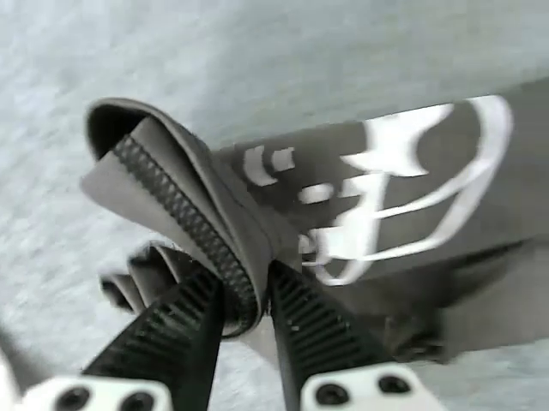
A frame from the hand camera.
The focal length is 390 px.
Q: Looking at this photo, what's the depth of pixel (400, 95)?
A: approximately 0.181 m
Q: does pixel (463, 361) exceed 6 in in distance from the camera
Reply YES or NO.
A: YES
